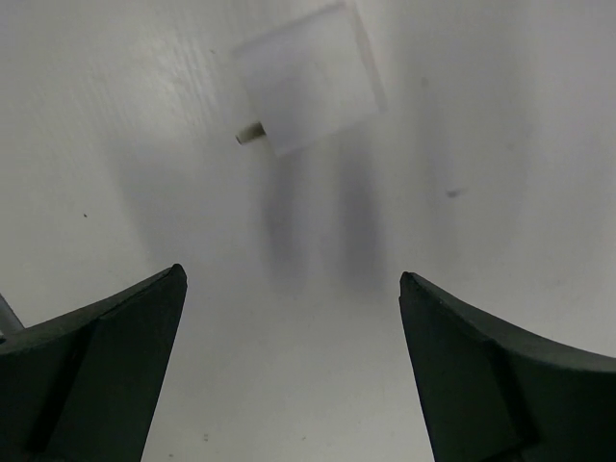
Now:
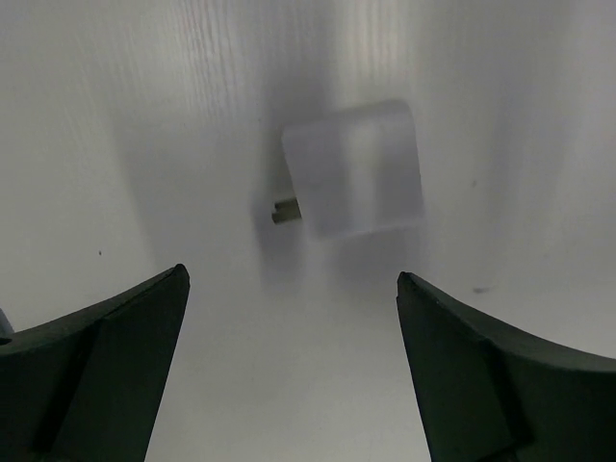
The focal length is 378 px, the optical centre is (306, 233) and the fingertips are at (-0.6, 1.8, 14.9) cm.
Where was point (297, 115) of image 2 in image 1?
[247, 37]
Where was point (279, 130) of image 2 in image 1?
[232, 55]
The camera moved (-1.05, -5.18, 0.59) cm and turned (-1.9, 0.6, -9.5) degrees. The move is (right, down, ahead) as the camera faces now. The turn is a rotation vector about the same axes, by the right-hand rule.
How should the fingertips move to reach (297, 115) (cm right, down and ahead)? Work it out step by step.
Same point in image 1: (247, 37)
Lens distortion: small
Corrected for the turn = (247, 37) rotated by (1.9, -0.6, 9.5) degrees = (277, 13)
Disparity in y = 13 - 115 = -102 px
Pixels from centre = 13 - 233 = -220 px
Depth = (focal length * move down - pixels from centre * move ahead) / disparity = (378 * (-5.18) - (-220) * 0.59) / (-102) = (-1958.04 - (-129.8)) / (-102) = -1828.24 / (-102) = 17.9 cm
Right of the camera = (x - centre x) * depth / focal length = (297 - 306) * 17.9 / 378 = -0.4 cm
Down from the camera = (y - centre y) * depth / focal length = (115 - 233) * 17.9 / 378 = -5.6 cm
From the fingertips = (right, down, depth) - fingertips = (-0.4, -5.6, 17.9) - (-0.6, 1.8, 14.9) = (0.2, -7.4, 3.0) cm
If I closed now, would that point be between the fingertips? no
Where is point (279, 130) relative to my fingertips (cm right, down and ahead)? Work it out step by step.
Same point in image 1: (232, 55)
Lens distortion: small
Corrected for the turn = (232, 55) rotated by (1.9, -0.6, 9.5) degrees = (259, 29)
Disparity in y = 29 - 130 = -101 px
Pixels from centre = 29 - 233 = -204 px
Depth = (focal length * move down - pixels from centre * move ahead) / disparity = (378 * (-5.18) - (-204) * 0.59) / (-101) = (-1958.04 - (-120.36)) / (-101) = -1837.68 / (-101) = 18.2 cm
Right of the camera = (x - centre x) * depth / focal length = (279 - 306) * 18.2 / 378 = -1.3 cm
Down from the camera = (y - centre y) * depth / focal length = (130 - 233) * 18.2 / 378 = -5.0 cm
From the fingertips = (right, down, depth) - fingertips = (-1.3, -5.0, 18.2) - (-0.6, 1.8, 14.9) = (-0.7, -6.8, 3.3) cm
If I closed now, would that point be between the fingertips? no
